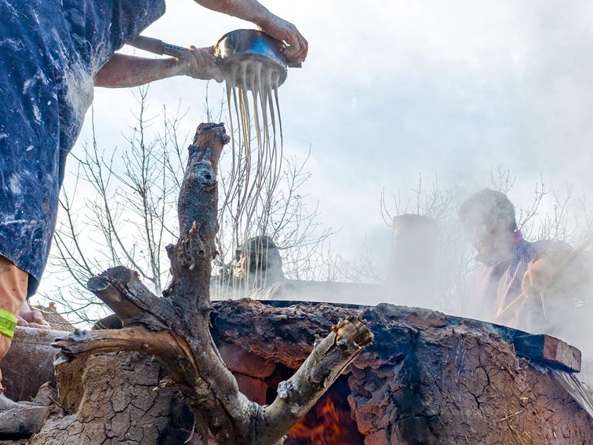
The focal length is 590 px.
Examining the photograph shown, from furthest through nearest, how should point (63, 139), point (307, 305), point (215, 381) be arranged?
point (307, 305), point (63, 139), point (215, 381)

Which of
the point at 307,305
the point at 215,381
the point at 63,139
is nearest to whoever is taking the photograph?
the point at 215,381

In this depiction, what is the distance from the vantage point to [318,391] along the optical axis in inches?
63.0

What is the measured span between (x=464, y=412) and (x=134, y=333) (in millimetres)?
1198

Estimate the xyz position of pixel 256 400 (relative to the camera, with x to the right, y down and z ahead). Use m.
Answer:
(-0.17, 0.75, 2.46)

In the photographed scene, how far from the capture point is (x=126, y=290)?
1.41m

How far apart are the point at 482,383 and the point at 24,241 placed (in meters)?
1.60

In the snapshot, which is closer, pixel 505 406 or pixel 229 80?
pixel 505 406

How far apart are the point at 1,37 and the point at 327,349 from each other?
131cm

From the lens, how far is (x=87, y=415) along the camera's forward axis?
2.22 m

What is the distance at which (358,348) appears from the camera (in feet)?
5.03

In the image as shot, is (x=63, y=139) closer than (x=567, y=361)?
Yes

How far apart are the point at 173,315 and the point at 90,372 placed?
961 mm

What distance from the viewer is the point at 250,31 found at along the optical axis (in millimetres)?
2600

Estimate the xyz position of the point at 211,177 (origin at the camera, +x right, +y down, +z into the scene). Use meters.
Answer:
(-0.24, -0.12, 1.63)

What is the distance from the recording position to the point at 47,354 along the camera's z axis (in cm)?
281

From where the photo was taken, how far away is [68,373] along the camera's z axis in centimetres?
251

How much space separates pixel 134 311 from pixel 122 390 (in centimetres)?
92

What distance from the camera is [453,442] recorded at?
194 cm

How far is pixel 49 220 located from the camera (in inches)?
71.6

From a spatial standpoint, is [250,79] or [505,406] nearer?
[505,406]

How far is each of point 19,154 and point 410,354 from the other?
144cm

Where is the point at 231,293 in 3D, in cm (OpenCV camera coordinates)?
(-55, 60, 495)
